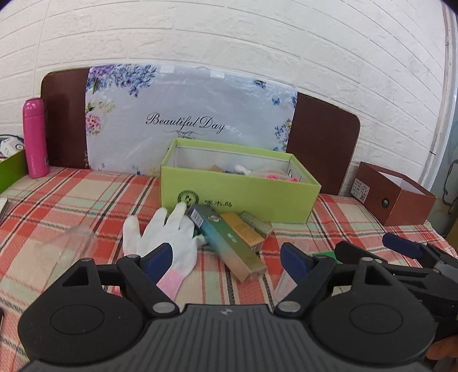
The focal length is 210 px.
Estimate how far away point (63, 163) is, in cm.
44.0
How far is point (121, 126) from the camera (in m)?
0.420
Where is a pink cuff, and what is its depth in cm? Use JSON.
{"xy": [169, 283], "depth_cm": 23.2}
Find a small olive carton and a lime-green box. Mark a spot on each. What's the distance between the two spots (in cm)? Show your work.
Small olive carton: pixel (242, 261), depth ≈ 25.5 cm
Lime-green box: pixel (186, 178), depth ≈ 32.8 cm
Difference across the image ≈ 13.5 cm
Depth difference = 32.8 - 25.5 = 7.3 cm
Distance = sqrt(difference across the image^2 + depth difference^2) = sqrt(13.5^2 + 7.3^2) = 15.3 cm
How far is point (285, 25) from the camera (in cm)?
36.5
